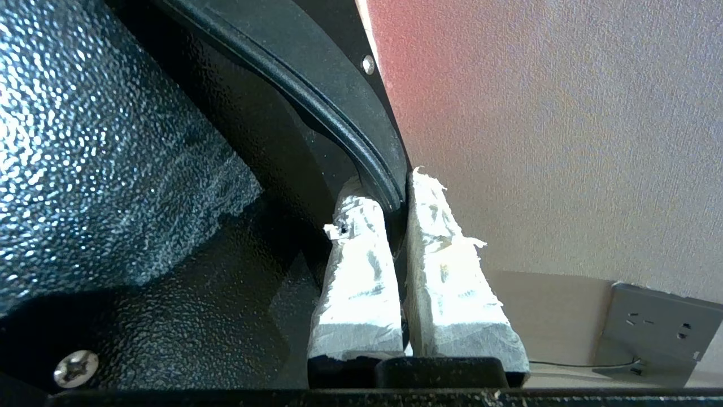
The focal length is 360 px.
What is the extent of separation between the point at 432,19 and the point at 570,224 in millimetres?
247

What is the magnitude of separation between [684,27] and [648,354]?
36.0 centimetres

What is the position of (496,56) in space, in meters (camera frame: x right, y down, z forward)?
(0.116, -0.129, 0.315)

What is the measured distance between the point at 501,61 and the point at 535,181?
0.409 ft

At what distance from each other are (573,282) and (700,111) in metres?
0.220

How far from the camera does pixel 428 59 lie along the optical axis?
34.5 centimetres

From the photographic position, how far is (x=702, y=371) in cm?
39.1

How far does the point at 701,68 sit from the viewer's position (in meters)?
0.253

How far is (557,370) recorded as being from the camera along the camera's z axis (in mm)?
517

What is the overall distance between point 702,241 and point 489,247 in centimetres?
19.5

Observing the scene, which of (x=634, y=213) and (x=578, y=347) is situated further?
(x=578, y=347)

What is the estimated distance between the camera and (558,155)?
33.9 centimetres

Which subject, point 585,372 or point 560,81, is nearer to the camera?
point 560,81

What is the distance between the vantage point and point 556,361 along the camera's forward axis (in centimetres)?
51.1

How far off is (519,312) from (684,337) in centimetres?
17.0

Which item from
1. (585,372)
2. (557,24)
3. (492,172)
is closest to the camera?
(557,24)

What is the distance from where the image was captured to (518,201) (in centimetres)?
38.9

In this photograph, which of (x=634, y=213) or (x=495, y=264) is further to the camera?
(x=495, y=264)

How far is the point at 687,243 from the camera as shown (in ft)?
1.073

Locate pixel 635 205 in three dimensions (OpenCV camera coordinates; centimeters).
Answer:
(25.0, 0.1, 33.1)

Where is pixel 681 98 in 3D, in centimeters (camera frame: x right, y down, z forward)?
(23.8, -7.9, 26.9)

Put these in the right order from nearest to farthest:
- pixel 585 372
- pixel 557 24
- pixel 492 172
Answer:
pixel 557 24 < pixel 492 172 < pixel 585 372

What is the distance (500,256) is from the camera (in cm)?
44.6
